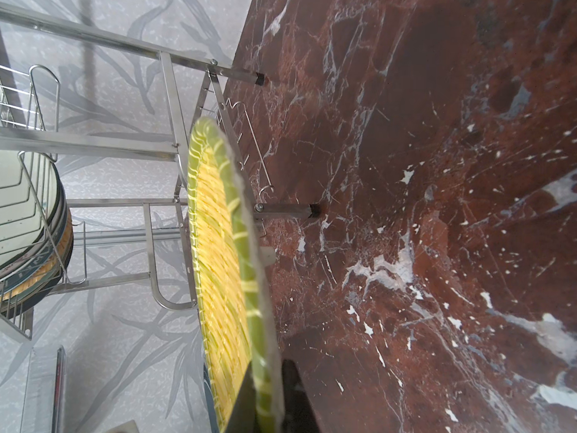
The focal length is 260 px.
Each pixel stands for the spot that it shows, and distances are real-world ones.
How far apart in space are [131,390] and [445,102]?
863 millimetres

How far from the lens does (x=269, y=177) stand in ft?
1.33

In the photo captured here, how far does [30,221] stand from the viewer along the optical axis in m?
0.26

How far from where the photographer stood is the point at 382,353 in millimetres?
252

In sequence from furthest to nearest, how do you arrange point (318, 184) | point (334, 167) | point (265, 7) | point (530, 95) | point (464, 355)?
point (265, 7) > point (318, 184) > point (334, 167) > point (464, 355) > point (530, 95)

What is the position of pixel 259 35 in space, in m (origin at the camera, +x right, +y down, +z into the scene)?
(-0.049, -0.268, 0.418)

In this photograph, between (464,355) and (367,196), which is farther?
(367,196)

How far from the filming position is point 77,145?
0.21m

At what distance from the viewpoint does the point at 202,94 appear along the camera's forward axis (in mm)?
406

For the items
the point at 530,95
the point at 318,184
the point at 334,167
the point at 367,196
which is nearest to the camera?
the point at 530,95

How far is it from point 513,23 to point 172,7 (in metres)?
0.47

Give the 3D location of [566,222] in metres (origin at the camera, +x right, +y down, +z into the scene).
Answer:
(0.153, 0.003, 0.157)

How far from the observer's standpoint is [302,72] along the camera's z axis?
33.5 centimetres

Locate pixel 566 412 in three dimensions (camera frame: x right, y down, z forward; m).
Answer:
(0.156, 0.104, 0.157)

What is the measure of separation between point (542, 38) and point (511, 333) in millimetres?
165

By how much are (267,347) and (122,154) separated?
0.23 metres

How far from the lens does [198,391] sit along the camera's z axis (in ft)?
2.37

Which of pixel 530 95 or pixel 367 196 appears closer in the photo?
pixel 530 95

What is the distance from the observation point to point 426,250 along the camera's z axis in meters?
0.22

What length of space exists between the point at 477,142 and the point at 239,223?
7.46 inches

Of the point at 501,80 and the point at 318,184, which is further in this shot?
the point at 318,184

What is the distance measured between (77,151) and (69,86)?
381mm

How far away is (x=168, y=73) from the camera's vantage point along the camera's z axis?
306 mm
